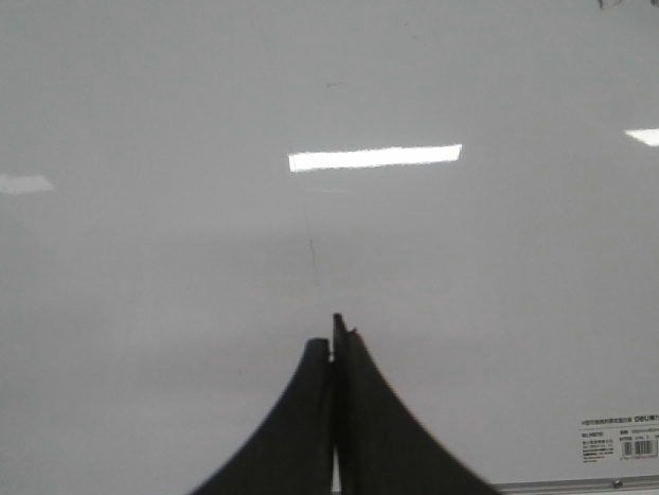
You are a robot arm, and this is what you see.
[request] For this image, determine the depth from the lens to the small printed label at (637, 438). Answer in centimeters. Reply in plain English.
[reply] The small printed label at (637, 438) lies at roughly 33.1 cm from the camera.
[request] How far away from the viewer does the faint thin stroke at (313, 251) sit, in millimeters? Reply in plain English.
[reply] The depth of the faint thin stroke at (313, 251) is 315 mm.
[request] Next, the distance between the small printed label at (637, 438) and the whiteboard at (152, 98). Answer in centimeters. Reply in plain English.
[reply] The segment joining the small printed label at (637, 438) and the whiteboard at (152, 98) has a length of 36.4 cm.
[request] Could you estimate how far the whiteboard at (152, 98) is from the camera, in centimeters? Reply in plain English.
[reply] In this image, the depth of the whiteboard at (152, 98) is roughly 31.3 cm.
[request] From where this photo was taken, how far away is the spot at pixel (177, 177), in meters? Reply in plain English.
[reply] From where the picture was taken, the spot at pixel (177, 177) is about 0.315 m away.
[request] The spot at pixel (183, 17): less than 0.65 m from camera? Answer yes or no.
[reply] yes
